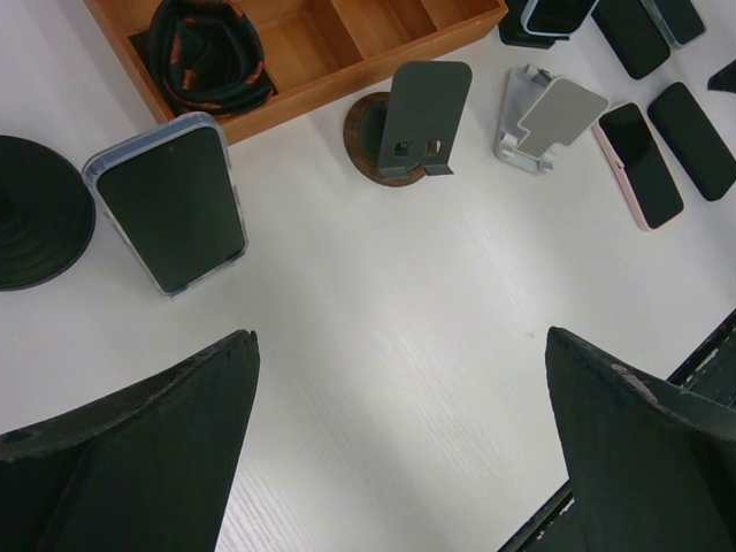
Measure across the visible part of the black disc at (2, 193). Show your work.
Actual span ≈ 11.1 cm
Opposite edges: (2, 136), (2, 290)
Span in pixels = 290 - 136 = 154 px
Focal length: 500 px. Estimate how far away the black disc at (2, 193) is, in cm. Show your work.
Distance from the camera = focal length · actual span / span in pixels = 500 · 11.1 / 154 = 36.0 cm
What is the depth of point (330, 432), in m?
0.42
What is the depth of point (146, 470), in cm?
8.5
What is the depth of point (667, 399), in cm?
9.1
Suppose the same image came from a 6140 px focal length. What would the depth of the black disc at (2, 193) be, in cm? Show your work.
Distance from the camera = focal length · actual span / span in pixels = 6140 · 11.1 / 154 = 442.6 cm
